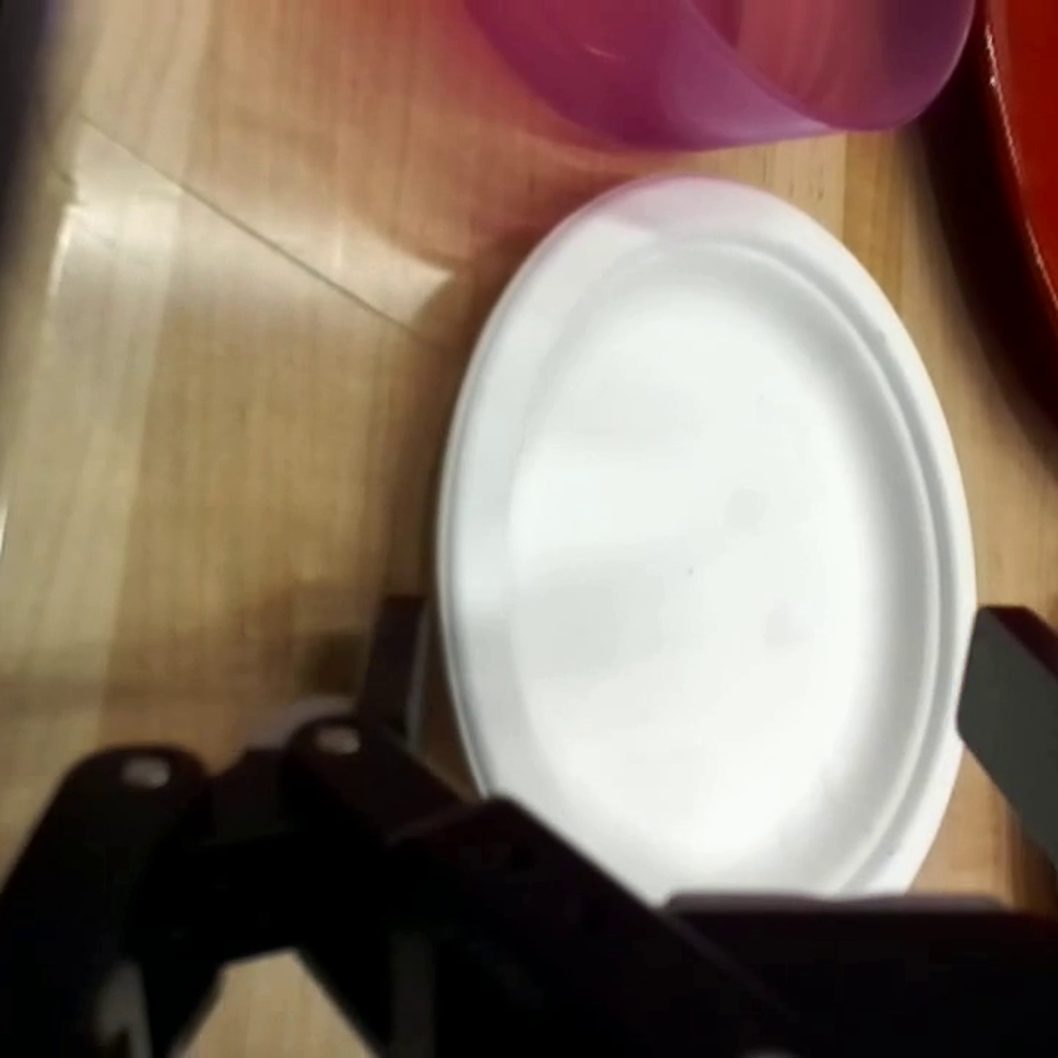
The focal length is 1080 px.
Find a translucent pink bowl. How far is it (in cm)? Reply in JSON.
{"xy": [691, 75], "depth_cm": 16.6}
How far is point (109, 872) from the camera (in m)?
0.094
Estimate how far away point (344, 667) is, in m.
0.160
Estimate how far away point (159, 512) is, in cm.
14.4
